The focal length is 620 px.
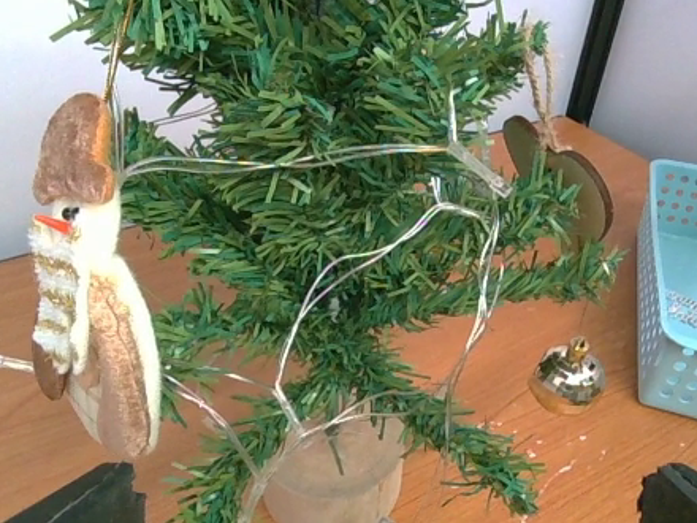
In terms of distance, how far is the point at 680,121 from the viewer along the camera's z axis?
83.8cm

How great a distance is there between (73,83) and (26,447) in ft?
1.075

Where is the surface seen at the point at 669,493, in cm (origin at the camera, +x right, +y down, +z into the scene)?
(4.7, 3.4, 8.7)

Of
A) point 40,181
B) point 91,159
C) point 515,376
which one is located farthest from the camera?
point 515,376

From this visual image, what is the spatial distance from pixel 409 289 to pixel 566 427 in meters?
0.251

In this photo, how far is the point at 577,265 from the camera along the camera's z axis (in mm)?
280

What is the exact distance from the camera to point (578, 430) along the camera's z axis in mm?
457

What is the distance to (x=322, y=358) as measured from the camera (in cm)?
29.8

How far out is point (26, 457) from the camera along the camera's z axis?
43.6cm

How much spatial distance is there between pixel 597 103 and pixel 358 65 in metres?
0.848

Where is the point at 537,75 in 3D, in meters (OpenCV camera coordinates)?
(0.074, -0.072, 0.239)

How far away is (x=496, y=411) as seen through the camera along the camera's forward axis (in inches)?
18.51

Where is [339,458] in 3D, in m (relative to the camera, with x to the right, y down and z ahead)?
(-0.005, 0.120, 0.376)

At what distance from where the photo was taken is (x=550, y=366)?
1.046 feet

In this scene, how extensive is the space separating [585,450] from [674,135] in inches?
23.44

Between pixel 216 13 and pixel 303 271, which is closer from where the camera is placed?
pixel 216 13

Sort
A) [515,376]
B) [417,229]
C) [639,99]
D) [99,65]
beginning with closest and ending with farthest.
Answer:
[417,229] < [515,376] < [99,65] < [639,99]

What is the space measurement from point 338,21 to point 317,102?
0.111ft

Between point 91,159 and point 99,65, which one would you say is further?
point 99,65

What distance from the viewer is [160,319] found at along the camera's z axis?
23.1cm

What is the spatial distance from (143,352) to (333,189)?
94 millimetres

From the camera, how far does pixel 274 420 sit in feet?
0.881

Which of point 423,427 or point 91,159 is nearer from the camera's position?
point 91,159
